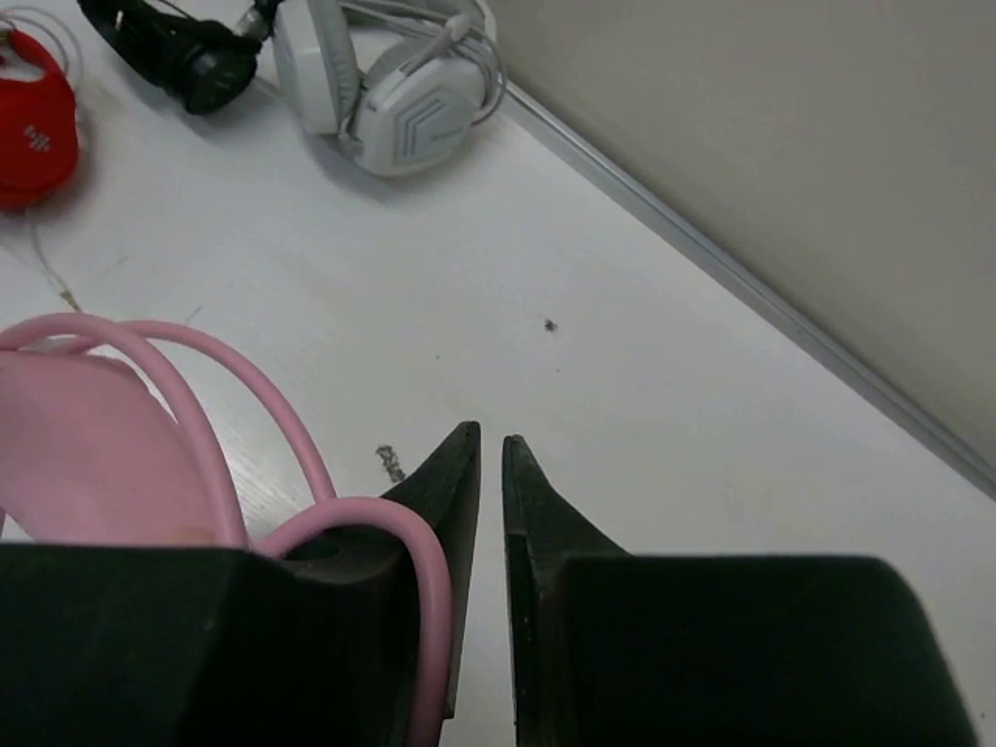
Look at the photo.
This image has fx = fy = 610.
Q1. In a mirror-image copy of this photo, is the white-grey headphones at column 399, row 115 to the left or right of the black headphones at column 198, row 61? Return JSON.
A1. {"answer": "left"}

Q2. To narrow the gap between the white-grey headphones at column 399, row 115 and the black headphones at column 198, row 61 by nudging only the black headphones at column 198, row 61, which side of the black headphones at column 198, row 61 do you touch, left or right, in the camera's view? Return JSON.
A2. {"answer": "left"}

